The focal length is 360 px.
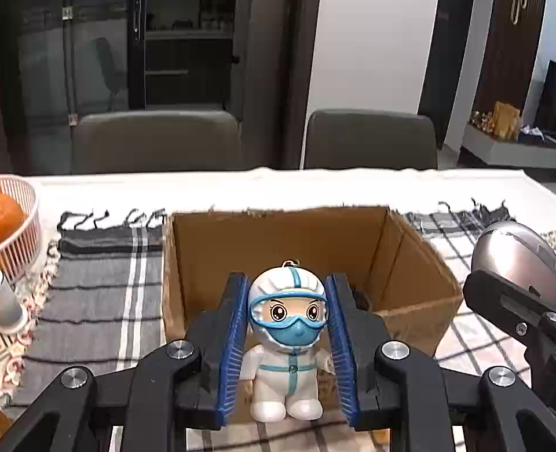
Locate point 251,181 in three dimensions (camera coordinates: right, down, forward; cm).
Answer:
(-5.2, -8.8, 70.0)

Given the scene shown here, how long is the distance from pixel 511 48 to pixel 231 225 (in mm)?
3085

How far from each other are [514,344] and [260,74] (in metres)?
1.565

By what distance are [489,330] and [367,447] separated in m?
0.247

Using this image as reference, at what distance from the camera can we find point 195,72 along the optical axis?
10.101ft

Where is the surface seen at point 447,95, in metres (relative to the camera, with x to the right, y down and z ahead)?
(1.552, -1.163, 2.835)

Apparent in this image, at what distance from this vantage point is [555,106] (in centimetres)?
247.7

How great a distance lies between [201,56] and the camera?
3.012 m

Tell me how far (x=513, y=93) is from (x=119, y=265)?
3.272 m

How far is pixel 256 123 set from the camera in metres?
1.750

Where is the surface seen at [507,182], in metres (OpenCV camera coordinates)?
(0.628, -0.108, 0.828)

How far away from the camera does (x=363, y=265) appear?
40.7cm

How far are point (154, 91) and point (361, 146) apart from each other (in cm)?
286.7

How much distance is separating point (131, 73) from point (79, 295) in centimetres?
126.8

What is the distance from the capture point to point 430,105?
3.086m

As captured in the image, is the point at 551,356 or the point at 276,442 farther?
the point at 276,442

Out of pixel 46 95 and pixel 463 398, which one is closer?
pixel 463 398

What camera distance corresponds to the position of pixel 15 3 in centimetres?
102.7

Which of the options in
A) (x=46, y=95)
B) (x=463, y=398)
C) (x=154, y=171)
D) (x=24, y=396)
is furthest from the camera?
(x=46, y=95)

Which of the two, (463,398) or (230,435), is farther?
(230,435)

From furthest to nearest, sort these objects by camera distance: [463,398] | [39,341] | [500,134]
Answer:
1. [500,134]
2. [39,341]
3. [463,398]

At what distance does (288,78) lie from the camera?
4.978 feet

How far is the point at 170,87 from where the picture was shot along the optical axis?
10.179ft
